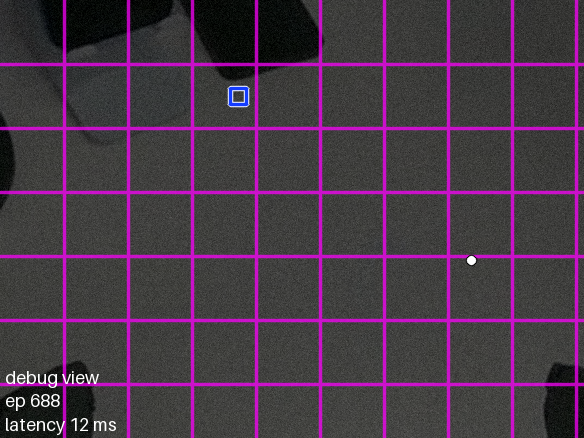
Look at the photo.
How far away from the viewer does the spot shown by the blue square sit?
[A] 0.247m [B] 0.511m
B
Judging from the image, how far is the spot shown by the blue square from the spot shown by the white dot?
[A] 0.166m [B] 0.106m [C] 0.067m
A
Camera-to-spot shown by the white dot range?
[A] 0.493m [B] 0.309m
A
